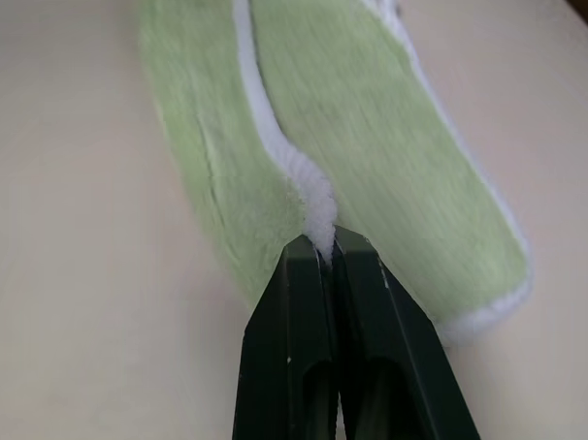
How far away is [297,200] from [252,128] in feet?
0.12

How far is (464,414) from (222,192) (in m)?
0.09

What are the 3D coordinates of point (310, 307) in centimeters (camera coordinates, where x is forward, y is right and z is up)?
(6.5, 0.3, -1.5)

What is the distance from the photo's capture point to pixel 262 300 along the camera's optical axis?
0.07m

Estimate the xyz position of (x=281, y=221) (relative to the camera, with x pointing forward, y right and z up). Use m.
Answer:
(0.112, -0.004, 0.000)

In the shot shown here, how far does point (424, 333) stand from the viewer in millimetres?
63

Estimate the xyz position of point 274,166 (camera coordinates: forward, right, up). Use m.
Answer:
(0.121, -0.006, 0.017)

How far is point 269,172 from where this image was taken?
120mm

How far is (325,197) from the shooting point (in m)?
0.10

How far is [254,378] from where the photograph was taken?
5.9cm

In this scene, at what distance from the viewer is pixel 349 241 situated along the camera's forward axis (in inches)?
3.18

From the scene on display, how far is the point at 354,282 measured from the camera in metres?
0.07

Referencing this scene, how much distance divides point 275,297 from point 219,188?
0.06m

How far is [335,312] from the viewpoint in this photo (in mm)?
71

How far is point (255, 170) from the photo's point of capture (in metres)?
0.12
